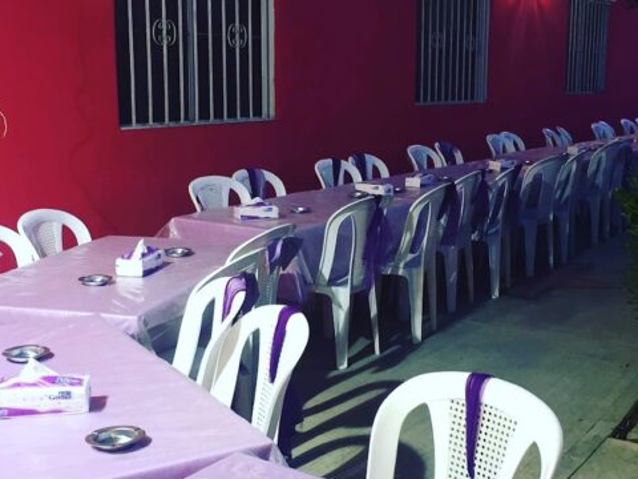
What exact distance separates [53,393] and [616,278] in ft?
16.1

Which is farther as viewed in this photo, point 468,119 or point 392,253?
point 468,119

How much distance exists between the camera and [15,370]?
6.97 ft

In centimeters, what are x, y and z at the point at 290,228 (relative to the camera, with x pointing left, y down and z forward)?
(12, -5, 363)

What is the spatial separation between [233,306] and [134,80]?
3.27m

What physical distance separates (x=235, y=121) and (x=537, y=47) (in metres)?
5.13

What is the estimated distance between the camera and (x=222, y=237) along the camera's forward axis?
418cm

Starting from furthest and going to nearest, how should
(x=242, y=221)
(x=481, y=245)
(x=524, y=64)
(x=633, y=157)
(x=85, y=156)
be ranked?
(x=524, y=64), (x=633, y=157), (x=481, y=245), (x=85, y=156), (x=242, y=221)

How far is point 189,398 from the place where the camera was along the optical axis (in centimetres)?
192

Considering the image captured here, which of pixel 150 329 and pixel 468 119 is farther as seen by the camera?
pixel 468 119

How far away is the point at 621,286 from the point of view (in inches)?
227

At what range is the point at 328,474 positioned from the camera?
3.01 metres

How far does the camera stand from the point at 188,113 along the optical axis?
5.78 meters

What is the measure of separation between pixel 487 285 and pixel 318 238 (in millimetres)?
1963

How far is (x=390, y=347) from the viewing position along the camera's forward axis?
4.43m

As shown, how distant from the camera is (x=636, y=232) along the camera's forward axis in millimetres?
3237

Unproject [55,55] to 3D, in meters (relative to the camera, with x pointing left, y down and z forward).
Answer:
(1.44, -1.00, 4.84)

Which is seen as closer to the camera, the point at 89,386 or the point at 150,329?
the point at 89,386

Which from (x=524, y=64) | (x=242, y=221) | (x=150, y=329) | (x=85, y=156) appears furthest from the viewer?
(x=524, y=64)

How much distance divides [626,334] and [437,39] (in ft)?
14.3

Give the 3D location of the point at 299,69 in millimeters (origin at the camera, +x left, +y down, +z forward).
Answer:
(143, -1262, 6528)

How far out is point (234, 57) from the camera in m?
6.05

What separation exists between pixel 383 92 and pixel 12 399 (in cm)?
601
